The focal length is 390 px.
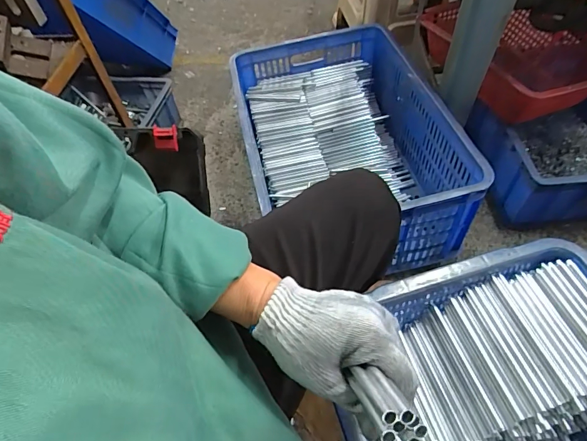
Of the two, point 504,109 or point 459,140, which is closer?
point 459,140

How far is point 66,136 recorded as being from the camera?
242mm

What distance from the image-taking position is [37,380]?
0.152 m

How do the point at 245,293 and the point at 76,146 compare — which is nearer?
the point at 76,146

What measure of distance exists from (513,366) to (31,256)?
469 millimetres

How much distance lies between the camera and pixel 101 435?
16.5cm

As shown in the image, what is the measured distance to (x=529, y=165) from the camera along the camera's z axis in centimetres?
85.2

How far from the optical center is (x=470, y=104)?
2.995 feet

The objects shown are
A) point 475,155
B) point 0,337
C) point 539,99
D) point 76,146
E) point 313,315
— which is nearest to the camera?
point 0,337

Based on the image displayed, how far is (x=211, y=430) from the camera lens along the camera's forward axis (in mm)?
257

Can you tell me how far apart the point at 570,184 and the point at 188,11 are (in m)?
1.643

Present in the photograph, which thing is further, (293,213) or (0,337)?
(293,213)

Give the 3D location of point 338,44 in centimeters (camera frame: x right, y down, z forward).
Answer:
(12.6, -48.9, 109.9)

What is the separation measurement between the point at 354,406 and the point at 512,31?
3.603 feet

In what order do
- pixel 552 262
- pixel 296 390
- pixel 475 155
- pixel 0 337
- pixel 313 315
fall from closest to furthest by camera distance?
1. pixel 0 337
2. pixel 313 315
3. pixel 296 390
4. pixel 552 262
5. pixel 475 155

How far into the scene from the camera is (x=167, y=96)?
1140 millimetres

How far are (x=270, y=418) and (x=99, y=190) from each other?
201 mm

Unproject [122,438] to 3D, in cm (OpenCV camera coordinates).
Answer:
(-7.5, 9.6, 17.3)

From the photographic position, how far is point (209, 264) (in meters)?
0.298

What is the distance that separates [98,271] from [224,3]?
74.25 inches

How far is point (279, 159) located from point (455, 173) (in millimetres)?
428

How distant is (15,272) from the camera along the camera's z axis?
15.6 cm

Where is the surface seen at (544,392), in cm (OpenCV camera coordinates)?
(26.1, 17.9, 41.1)
